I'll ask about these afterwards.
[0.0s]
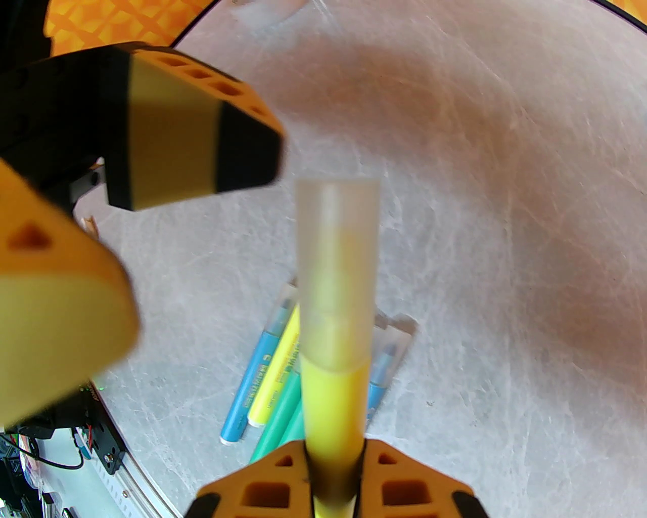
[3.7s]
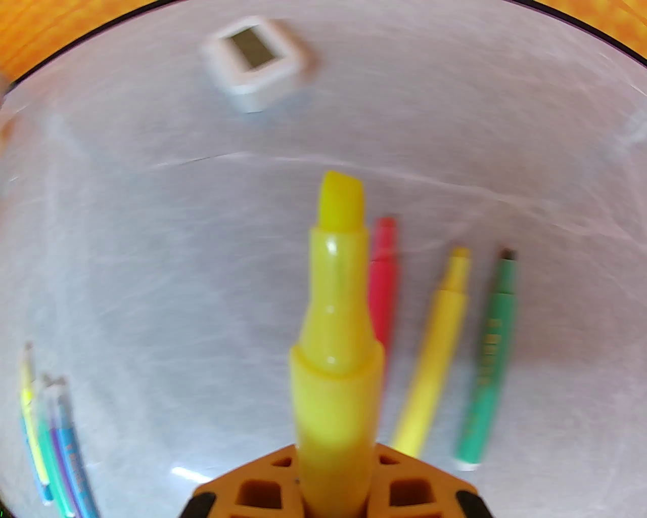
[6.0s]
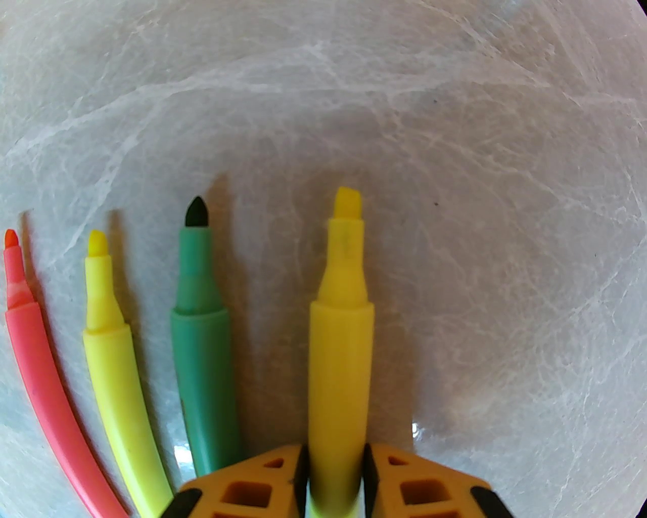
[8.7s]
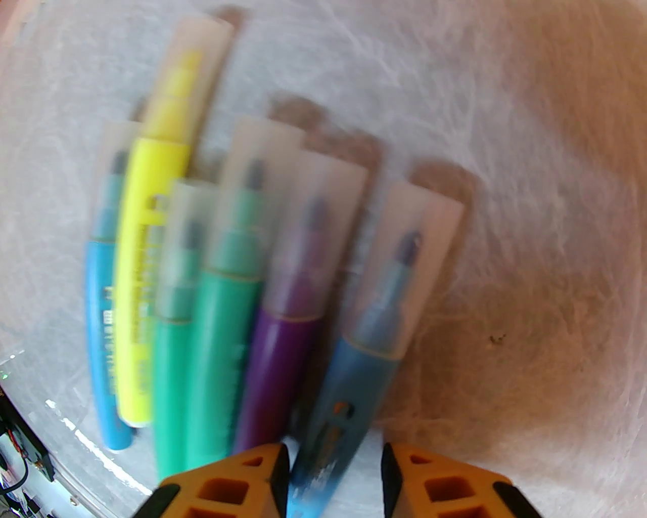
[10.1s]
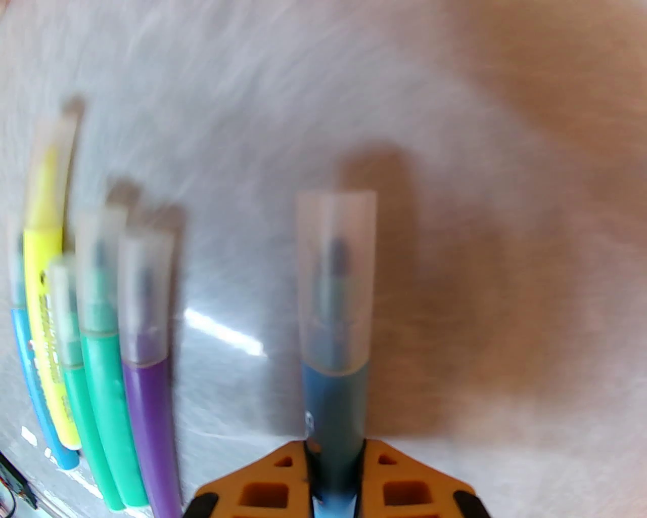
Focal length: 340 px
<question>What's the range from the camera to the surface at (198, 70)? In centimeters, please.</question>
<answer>The surface at (198, 70) sits about 7.1 cm away.</answer>
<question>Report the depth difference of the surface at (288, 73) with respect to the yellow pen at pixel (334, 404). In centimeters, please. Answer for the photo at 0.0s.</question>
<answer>Looks like 21.3 cm.</answer>
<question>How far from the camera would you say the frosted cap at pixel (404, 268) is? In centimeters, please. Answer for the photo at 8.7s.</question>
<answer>The camera is 7.0 cm from the frosted cap at pixel (404, 268).</answer>
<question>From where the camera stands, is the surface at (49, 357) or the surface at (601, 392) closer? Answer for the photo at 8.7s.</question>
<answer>The surface at (601, 392) is closer to the camera.</answer>
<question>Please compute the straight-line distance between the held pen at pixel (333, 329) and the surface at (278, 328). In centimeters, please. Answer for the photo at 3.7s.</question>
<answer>Roughly 14.0 cm in a straight line.</answer>
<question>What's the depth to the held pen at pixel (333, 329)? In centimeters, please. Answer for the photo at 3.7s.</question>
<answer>I'd say 4.8 cm.</answer>
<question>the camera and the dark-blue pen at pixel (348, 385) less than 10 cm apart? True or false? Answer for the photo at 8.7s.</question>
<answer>True</answer>
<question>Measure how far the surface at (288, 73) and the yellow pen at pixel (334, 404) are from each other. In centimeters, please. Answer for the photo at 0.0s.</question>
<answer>Just about 31.0 cm.</answer>
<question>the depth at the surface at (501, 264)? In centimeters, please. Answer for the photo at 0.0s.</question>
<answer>Estimated at 18.5 cm.</answer>
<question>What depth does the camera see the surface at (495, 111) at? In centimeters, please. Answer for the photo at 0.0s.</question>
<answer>It's roughly 19.8 cm from the lens.</answer>
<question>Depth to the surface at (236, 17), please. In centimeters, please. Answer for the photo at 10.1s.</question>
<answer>6.7 cm or so.</answer>
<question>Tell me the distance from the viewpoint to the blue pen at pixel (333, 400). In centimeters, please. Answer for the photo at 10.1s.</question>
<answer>I'd say 7.3 cm.</answer>
